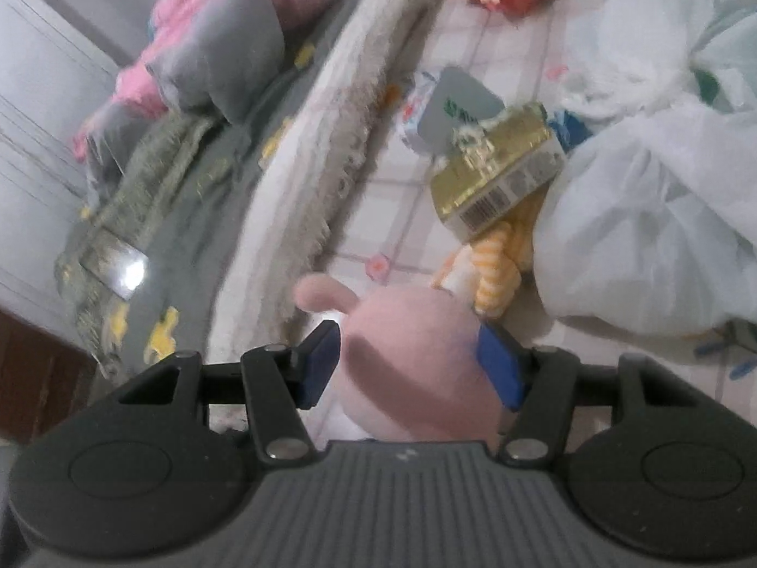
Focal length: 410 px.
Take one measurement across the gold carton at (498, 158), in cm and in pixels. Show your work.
Actual size ≈ 7.6 cm
Endpoints: (434, 205), (547, 124)
Apparent size = √((547 − 434)² + (205 − 124)²) = 139 px
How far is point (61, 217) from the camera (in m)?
1.91
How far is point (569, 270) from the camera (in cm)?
17.6
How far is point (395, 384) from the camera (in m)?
0.13
